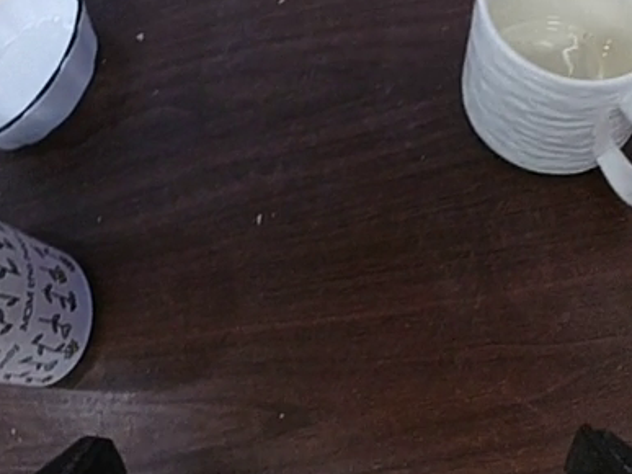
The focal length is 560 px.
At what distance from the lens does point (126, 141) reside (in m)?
0.341

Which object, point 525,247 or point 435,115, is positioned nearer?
point 525,247

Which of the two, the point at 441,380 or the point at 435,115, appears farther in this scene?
the point at 435,115

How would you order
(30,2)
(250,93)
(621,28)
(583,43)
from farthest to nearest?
(30,2)
(250,93)
(583,43)
(621,28)

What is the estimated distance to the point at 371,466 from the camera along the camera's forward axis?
0.840 feet

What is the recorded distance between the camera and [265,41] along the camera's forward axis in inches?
13.33

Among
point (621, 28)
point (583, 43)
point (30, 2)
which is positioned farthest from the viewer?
point (30, 2)

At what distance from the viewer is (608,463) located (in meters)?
0.084

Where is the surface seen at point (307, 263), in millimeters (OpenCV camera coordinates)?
(-4, 14, 292)

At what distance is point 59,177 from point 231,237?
138 millimetres

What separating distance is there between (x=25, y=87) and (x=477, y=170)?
32.5cm

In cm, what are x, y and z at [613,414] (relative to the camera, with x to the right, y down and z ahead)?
(14.3, 9.0, 23.5)

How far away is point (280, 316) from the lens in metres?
0.287

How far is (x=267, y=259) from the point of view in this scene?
29.8 cm

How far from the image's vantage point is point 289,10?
342mm

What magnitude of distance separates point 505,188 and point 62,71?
0.279 meters

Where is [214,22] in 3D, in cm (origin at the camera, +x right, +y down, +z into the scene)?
(-7.0, -14.5, 35.4)

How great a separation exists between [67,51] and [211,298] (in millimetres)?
184

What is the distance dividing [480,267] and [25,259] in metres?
0.230

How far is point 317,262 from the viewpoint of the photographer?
0.291 m

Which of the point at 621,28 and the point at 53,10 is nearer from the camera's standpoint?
the point at 621,28

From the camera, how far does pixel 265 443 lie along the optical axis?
10.65 inches

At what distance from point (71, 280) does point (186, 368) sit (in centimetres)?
8.2
